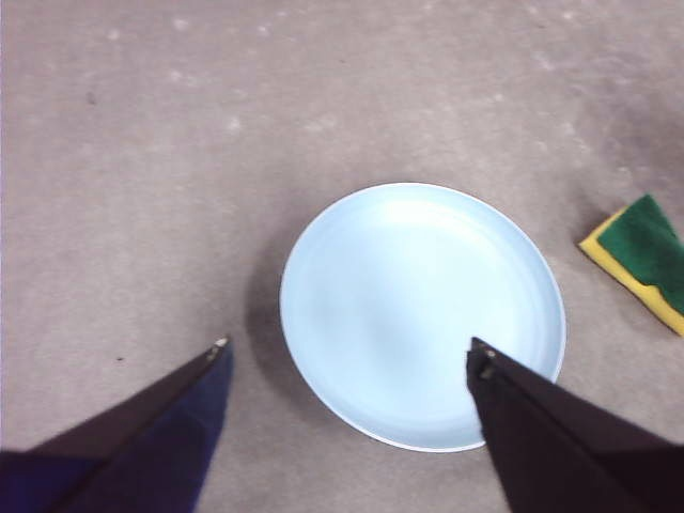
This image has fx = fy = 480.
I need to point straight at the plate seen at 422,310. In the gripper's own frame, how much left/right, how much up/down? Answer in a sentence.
The in-plane displacement from the gripper axis to the plate seen at 422,310 amounts to 2.2 in to the right and 3.7 in down.

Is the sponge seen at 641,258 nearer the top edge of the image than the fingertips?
Yes.

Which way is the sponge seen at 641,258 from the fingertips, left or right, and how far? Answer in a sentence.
In the left-right direction, the sponge seen at 641,258 is displaced from the claw by 8.8 in to the right.

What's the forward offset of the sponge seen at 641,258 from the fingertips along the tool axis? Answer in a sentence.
The along-axis distance from the fingertips to the sponge seen at 641,258 works out to 9.3 in.

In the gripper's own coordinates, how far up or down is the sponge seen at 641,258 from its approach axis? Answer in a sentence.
The up/down move of the end effector in its own frame that lines it up with the sponge seen at 641,258 is 2.4 in down.

